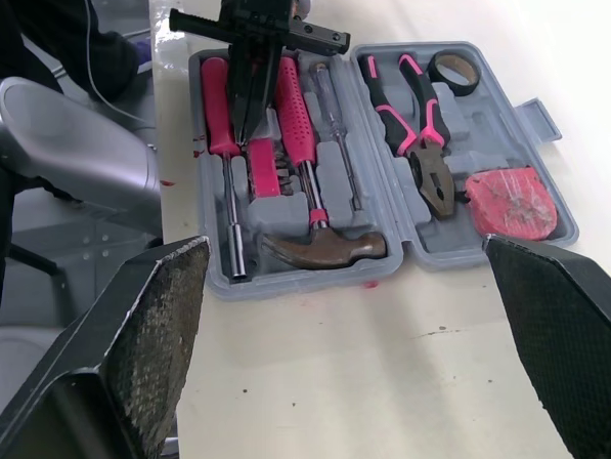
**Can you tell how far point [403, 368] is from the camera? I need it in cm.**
23.1

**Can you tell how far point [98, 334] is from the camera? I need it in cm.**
5.9

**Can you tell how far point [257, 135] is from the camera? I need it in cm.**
27.6

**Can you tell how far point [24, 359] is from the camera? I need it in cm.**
29.1

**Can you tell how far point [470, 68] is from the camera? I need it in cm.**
32.2

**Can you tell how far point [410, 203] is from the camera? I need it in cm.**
26.3

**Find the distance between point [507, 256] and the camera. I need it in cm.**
9.0

